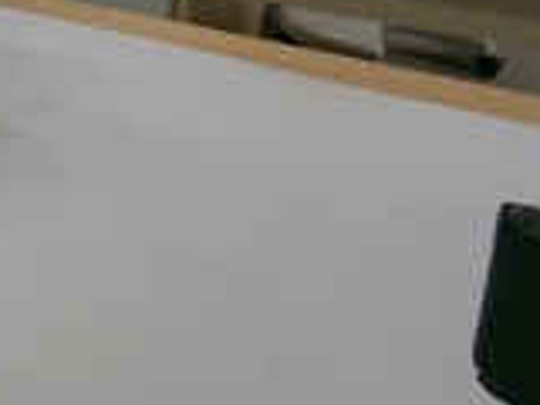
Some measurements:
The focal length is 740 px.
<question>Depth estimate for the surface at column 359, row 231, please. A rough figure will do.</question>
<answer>30 cm.</answer>
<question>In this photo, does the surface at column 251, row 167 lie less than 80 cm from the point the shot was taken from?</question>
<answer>Yes.</answer>
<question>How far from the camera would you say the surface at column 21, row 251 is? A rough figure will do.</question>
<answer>26 cm.</answer>
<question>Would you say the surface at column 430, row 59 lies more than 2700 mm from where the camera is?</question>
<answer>No.</answer>
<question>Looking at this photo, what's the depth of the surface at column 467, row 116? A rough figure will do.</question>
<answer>41 cm.</answer>
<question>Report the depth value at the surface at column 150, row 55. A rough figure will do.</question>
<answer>43 cm.</answer>
